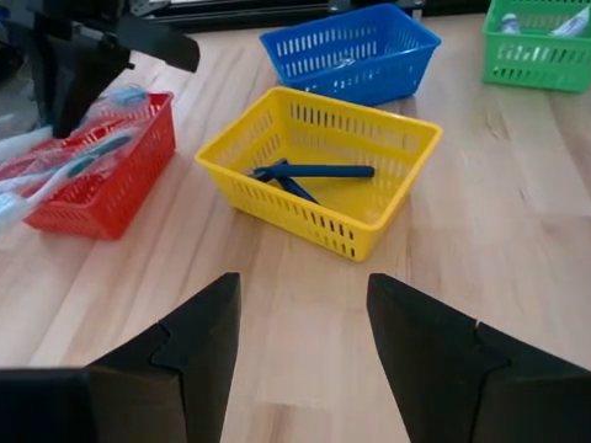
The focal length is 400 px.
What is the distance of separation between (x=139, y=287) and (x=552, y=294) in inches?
11.05

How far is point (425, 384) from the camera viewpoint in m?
0.077

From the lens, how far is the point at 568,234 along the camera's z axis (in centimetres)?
29.1

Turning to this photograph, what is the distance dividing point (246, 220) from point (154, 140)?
11.6 cm

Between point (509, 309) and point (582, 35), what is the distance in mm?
360

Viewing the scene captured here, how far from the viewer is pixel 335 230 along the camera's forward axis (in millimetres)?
263

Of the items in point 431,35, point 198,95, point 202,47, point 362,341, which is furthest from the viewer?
point 202,47

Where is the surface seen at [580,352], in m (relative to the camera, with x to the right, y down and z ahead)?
(0.162, 0.075, 0.235)

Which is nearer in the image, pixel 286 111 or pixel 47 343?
pixel 47 343

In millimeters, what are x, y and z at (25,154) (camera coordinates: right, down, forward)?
(-217, -54, 305)

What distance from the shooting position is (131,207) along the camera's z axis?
333 millimetres

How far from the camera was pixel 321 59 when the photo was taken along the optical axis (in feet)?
1.507

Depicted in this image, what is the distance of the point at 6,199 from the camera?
0.860ft

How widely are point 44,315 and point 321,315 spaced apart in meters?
0.203

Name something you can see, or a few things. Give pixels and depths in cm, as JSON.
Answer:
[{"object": "dark razor", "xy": [310, 174], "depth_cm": 32.7}, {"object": "red tray", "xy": [126, 174], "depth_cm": 31.9}]

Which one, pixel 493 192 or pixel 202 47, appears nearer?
pixel 493 192

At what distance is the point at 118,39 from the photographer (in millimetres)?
246

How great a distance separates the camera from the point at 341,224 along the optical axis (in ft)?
0.822
